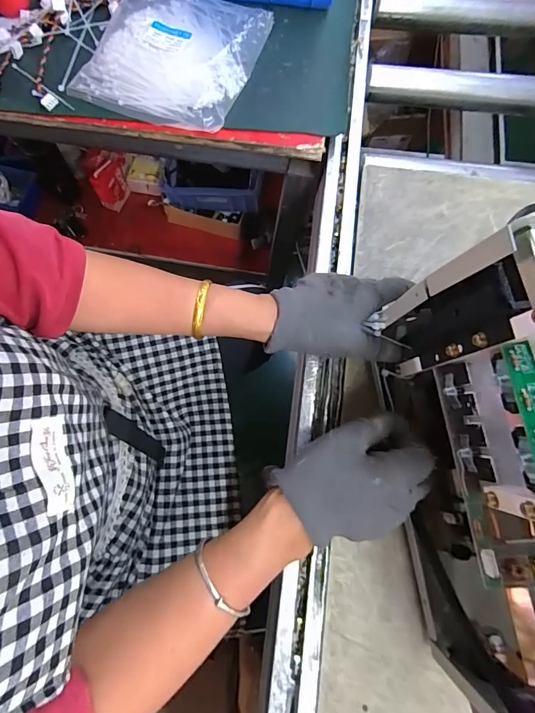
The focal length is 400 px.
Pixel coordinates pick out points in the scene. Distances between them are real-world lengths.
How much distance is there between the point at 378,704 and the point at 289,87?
637 millimetres

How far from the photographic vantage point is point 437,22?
585 mm

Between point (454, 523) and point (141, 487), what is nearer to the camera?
point (454, 523)

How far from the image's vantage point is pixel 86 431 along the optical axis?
0.35m

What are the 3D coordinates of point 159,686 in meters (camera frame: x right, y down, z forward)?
(-0.084, 0.238, 0.318)

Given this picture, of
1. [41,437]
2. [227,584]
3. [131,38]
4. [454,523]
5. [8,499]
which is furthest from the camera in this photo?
[131,38]

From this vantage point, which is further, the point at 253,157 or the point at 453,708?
the point at 253,157

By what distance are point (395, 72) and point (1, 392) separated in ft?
2.02

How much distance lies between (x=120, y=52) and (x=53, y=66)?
0.335 ft

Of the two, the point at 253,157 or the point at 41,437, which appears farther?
the point at 253,157

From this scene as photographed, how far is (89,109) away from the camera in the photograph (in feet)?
1.46

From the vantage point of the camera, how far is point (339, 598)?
40.1 cm

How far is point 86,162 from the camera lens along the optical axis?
832mm

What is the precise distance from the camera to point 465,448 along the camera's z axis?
1.052 feet

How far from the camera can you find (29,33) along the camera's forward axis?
1.433 feet

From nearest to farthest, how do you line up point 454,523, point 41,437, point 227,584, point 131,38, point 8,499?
point 8,499 → point 41,437 → point 227,584 → point 454,523 → point 131,38

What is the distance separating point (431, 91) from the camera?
0.55m

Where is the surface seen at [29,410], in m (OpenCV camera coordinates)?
(-0.170, 0.037, 0.267)

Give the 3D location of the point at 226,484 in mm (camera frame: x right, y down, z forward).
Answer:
(-68, 181, 611)

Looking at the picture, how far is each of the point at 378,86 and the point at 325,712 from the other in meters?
0.71

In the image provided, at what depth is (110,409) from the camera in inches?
18.11

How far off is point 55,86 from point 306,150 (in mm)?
334

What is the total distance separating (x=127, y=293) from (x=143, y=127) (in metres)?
0.25
